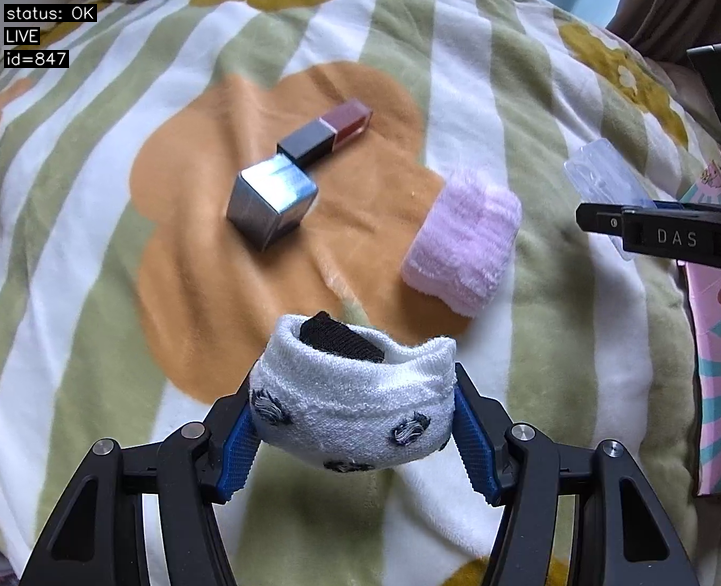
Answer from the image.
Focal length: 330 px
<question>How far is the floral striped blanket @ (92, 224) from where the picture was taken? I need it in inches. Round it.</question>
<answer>7 in</answer>
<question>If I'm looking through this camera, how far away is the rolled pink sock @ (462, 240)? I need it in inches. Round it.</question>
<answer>6 in</answer>
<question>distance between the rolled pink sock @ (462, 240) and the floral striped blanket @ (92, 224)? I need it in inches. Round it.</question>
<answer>10 in</answer>
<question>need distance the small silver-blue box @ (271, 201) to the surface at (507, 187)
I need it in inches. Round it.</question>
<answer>7 in</answer>
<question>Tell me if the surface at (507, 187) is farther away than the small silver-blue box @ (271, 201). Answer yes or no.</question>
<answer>yes</answer>
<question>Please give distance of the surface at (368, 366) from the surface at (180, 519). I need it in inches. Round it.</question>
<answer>2 in</answer>
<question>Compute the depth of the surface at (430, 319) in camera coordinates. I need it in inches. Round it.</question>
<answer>7 in</answer>
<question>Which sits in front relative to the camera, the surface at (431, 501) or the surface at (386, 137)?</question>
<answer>the surface at (431, 501)</answer>
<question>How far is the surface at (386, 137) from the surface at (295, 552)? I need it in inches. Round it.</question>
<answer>11 in</answer>
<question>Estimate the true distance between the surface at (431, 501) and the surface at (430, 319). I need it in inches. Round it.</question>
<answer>4 in</answer>
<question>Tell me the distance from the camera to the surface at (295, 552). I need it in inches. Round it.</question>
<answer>4 in</answer>
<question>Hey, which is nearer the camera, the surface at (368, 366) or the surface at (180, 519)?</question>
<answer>the surface at (180, 519)</answer>
